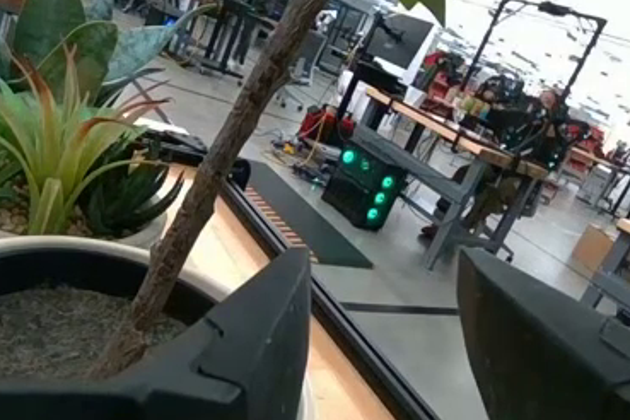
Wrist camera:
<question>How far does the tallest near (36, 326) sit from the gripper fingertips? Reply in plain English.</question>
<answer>approx 0.141 m</answer>
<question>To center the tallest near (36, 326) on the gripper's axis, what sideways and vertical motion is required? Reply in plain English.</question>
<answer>Shift 0.111 m to the left and 0.057 m down.</answer>
